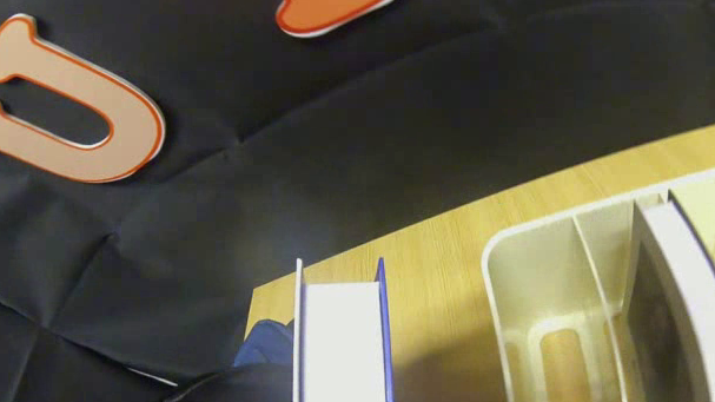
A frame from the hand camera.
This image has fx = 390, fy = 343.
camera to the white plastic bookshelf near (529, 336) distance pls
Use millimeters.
roughly 389 mm

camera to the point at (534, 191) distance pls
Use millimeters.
roughly 560 mm

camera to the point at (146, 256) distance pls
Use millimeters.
roughly 633 mm

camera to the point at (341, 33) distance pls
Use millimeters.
roughly 343 mm

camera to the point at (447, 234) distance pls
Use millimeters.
roughly 600 mm

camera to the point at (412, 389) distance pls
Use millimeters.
roughly 441 mm

